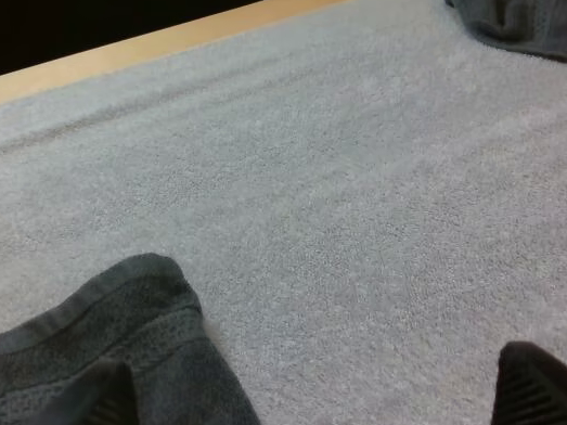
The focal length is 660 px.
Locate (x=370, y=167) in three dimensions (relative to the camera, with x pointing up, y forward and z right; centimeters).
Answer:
(3.3, 48.0, 6.3)

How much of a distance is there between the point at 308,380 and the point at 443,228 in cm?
13.9

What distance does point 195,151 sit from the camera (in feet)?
1.703

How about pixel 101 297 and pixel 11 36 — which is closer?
pixel 101 297

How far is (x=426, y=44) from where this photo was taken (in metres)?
0.584

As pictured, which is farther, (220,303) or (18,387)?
(220,303)

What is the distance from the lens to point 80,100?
59.0cm

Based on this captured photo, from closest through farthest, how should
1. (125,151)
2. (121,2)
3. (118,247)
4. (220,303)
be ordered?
(220,303), (118,247), (125,151), (121,2)

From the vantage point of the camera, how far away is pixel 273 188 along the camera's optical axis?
0.476 meters

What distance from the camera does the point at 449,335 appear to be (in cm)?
36.8

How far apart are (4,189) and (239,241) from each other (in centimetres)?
20.1

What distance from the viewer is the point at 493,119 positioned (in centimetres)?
49.8

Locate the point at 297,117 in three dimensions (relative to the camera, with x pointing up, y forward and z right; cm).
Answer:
(7.6, 53.4, 1.1)

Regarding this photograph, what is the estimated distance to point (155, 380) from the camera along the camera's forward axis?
34.2cm

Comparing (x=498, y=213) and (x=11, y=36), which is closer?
(x=498, y=213)

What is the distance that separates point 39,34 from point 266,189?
0.761 meters

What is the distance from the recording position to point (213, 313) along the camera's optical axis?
40.2 cm

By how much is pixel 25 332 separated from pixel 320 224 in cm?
19.4

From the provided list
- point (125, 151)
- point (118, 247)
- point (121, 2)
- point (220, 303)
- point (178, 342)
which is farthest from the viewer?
point (121, 2)

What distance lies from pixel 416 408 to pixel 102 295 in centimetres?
18.4

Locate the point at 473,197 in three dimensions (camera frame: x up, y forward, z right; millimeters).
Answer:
(10, 444, 127)

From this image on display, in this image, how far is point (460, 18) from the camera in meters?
0.607

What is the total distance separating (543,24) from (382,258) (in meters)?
0.273
